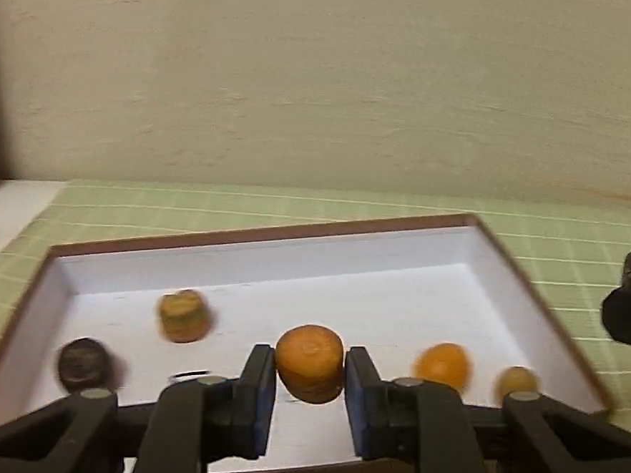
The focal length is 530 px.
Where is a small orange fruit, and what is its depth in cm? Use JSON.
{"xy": [309, 368], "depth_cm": 14.0}
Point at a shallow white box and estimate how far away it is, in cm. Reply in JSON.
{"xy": [533, 298], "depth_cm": 31.5}
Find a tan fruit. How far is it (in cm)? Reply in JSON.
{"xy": [182, 314], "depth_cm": 33.5}
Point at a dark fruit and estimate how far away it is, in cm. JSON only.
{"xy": [84, 363], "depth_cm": 29.0}
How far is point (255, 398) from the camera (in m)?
0.109
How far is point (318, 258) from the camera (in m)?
0.400
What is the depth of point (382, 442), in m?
0.099
